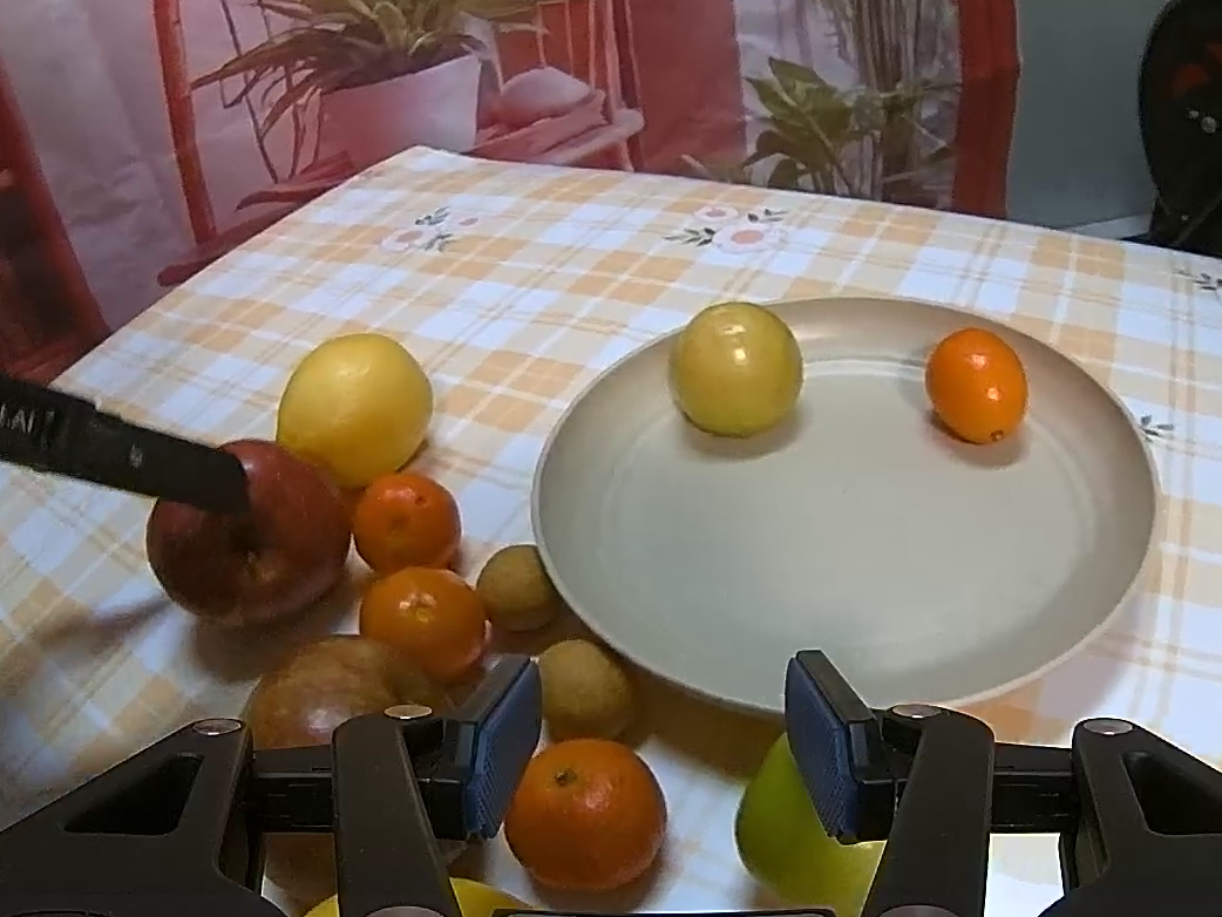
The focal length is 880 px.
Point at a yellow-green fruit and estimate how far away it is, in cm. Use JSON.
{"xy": [737, 384], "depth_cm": 29.6}
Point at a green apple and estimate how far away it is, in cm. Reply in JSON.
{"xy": [799, 844], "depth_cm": 16.1}
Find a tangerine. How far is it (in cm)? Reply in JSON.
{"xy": [588, 815], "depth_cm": 18.0}
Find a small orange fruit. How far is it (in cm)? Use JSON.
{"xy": [977, 387], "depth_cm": 28.1}
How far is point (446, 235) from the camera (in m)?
0.512
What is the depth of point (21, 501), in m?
0.357
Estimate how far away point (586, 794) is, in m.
0.182
